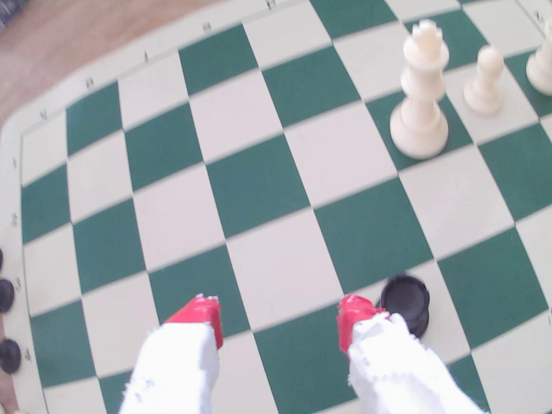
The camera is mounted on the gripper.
[request] Depth of pixel 321,340 from the viewer?
[reply] 17.2 cm
[request] At what distance from the camera does pixel 342,174 appear?
[reply] 19.5 cm
[request] Which is closest to the camera between pixel 414,195 and pixel 31,79?
[reply] pixel 414,195
[request] What's the distance from my viewpoint to pixel 340,250?
[reply] 18.4 cm
[request] what depth is pixel 224,339 at
[reply] 17.9 cm
[request] Depth estimate for pixel 190,228, please.
[reply] 20.1 cm
